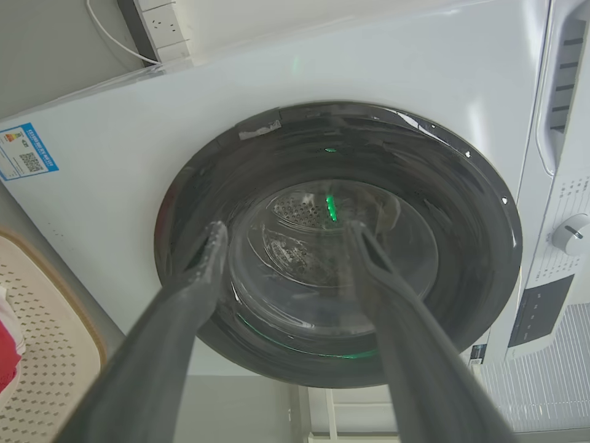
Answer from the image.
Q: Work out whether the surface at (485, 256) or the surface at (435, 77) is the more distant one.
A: surface at (485, 256)
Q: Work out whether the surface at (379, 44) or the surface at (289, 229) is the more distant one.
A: surface at (289, 229)
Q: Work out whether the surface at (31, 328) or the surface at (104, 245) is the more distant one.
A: surface at (104, 245)
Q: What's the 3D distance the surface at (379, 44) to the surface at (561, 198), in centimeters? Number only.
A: 31.6
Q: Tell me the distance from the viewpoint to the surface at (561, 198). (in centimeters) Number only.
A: 38.2
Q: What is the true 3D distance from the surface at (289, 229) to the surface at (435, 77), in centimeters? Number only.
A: 27.6
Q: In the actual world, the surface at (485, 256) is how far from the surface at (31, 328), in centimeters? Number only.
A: 61.4
